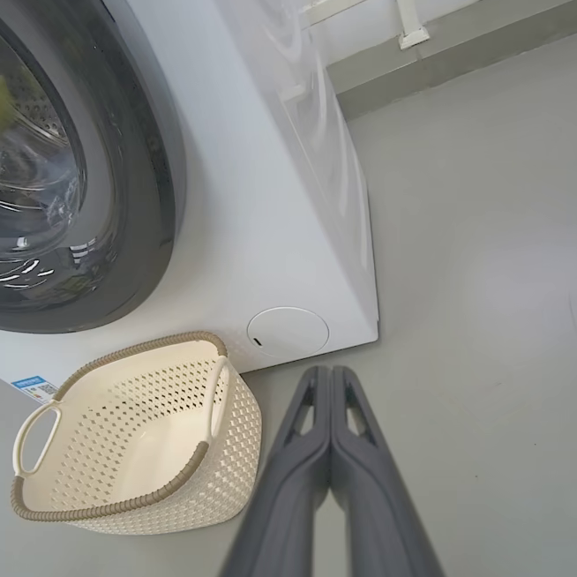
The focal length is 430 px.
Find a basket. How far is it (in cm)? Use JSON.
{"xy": [145, 468], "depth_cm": 60.9}
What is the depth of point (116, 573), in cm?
50.9
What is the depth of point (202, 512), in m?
0.448
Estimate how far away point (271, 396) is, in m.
0.590
